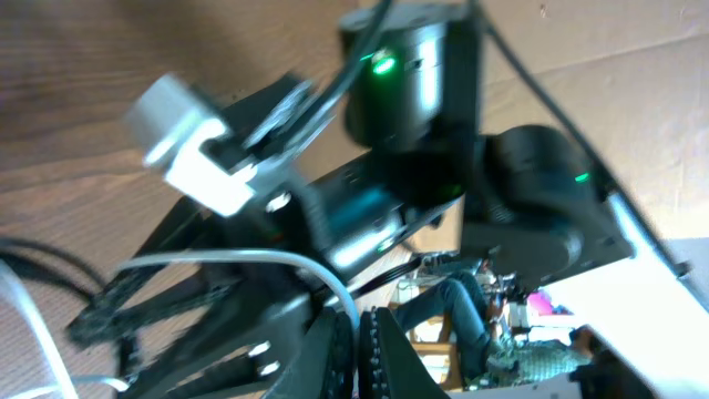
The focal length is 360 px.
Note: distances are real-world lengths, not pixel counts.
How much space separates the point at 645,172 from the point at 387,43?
2.712 feet

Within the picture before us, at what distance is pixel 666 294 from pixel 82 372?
0.386 metres

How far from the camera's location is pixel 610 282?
0.193 meters

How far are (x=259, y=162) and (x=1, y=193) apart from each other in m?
0.229

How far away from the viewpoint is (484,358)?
1.793 meters

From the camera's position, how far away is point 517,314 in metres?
2.279

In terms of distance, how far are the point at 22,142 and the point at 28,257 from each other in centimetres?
7.8

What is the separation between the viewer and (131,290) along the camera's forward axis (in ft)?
0.527

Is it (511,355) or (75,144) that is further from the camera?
(511,355)

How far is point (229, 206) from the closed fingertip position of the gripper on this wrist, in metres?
0.061

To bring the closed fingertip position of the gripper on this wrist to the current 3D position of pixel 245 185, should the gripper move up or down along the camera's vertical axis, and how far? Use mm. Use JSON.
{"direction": "up", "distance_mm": 39}

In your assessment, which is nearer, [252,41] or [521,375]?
[252,41]

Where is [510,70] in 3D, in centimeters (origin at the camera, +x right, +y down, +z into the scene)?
(32.1, -27.2, 75.1)

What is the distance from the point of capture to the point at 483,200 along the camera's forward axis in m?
0.176

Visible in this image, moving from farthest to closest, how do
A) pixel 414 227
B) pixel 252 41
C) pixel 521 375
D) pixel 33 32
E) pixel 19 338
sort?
pixel 521 375
pixel 252 41
pixel 33 32
pixel 19 338
pixel 414 227

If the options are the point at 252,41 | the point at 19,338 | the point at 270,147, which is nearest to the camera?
the point at 270,147

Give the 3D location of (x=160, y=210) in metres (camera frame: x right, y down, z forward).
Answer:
(-0.181, 0.009, 0.329)

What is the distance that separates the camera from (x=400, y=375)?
0.200 ft

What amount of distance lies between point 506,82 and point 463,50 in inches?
27.35

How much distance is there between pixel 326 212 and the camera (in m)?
0.176

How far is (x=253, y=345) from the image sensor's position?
13.9 centimetres

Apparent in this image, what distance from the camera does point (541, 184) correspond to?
0.558ft

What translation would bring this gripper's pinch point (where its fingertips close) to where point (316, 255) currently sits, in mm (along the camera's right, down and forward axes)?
(-17, -10, 60)

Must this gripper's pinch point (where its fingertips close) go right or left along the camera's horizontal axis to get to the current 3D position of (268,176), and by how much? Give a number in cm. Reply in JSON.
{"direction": "left", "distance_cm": 2.9}

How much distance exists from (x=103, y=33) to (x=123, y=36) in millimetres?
18

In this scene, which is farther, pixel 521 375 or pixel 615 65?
pixel 521 375

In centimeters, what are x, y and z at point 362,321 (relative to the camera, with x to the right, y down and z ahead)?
(0.1, 2.9, 8.6)
